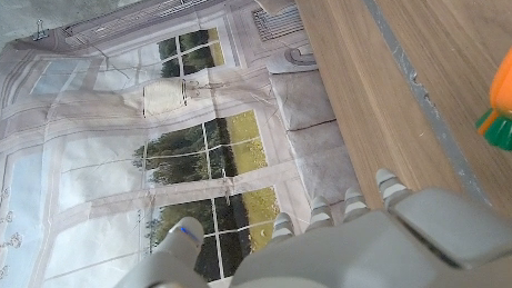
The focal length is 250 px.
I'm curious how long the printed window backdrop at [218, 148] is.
248 millimetres
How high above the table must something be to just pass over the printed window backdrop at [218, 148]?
427 millimetres
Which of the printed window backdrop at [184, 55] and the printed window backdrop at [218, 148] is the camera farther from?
the printed window backdrop at [184, 55]
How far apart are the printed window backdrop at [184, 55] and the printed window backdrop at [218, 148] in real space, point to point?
347 millimetres
